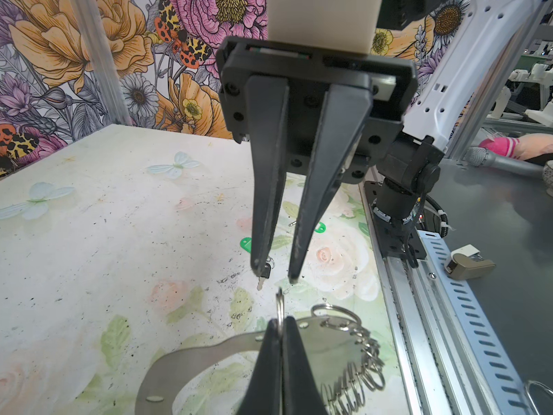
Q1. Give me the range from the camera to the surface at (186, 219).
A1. 0.416 m

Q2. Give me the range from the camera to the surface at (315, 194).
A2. 0.096 m

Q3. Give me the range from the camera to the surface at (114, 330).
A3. 0.274 m

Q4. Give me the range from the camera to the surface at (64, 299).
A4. 0.299 m

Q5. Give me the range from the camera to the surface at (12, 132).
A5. 0.517 m

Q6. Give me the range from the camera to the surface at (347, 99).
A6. 0.100 m

